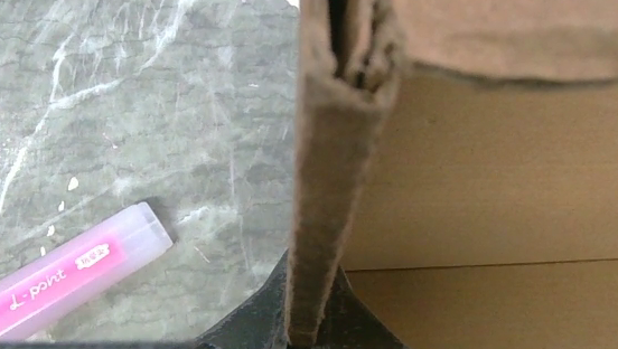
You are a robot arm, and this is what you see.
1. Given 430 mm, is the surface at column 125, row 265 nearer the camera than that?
yes
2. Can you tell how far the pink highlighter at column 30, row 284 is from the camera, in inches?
7.0 in
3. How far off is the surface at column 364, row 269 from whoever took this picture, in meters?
0.209 m
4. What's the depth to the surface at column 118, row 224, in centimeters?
19.2 cm
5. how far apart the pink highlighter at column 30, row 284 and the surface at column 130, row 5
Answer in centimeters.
13.0 cm
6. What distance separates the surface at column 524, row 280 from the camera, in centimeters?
20.9 cm
